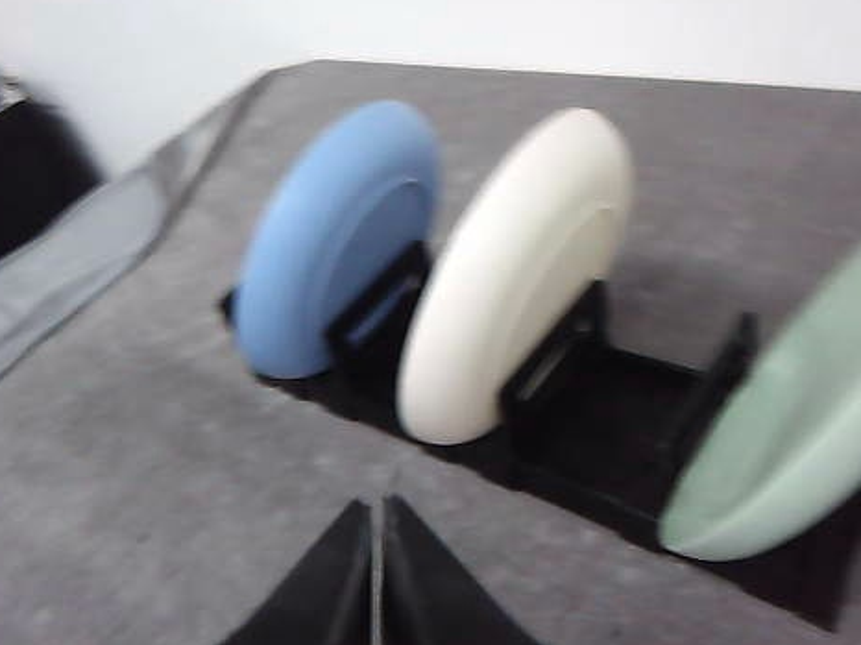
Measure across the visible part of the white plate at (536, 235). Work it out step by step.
True size: about 18.2 cm
Edges: (402, 423), (617, 129)
Size in the image = sqrt((617 - 402)^2 + (423 - 129)^2) = 364 px
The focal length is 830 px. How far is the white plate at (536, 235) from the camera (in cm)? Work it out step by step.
Distance = focal length * true size / size in the image = 830 * 18.2 / 364 = 41.5 cm
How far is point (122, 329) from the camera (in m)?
0.747
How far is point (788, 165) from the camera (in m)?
0.644
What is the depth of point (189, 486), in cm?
56.5
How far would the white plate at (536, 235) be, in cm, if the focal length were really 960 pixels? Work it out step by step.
Distance = focal length * true size / size in the image = 960 * 18.2 / 364 = 48.0 cm
